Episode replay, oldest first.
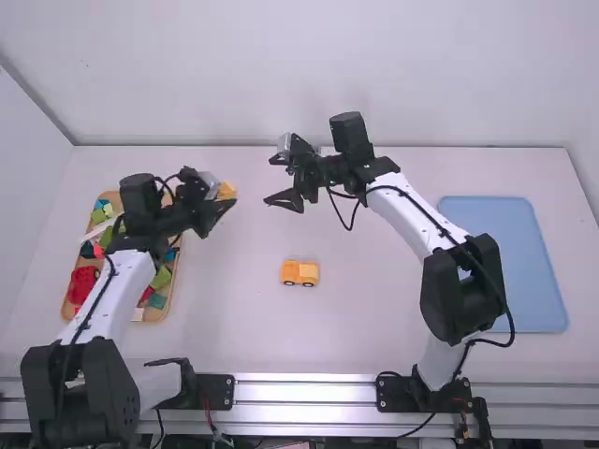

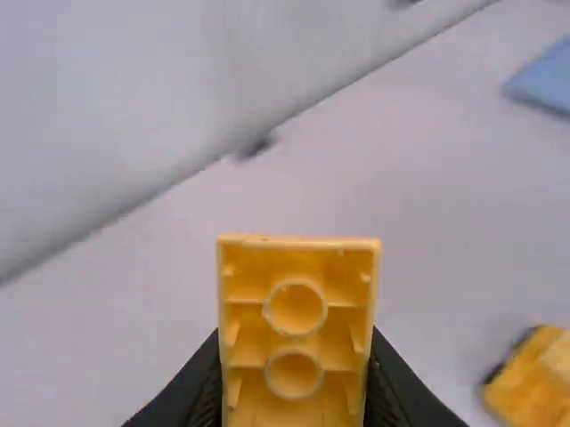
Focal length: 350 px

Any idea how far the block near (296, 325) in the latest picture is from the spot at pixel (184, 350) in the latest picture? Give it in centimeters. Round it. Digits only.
30

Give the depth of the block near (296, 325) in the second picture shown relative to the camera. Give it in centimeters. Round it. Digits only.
7

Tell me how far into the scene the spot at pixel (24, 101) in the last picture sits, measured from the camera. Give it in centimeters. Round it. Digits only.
32

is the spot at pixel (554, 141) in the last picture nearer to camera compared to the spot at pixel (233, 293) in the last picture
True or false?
False

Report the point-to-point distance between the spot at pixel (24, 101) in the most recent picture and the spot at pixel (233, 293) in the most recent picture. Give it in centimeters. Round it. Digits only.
36

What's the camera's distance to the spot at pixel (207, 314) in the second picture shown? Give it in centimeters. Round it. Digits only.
35

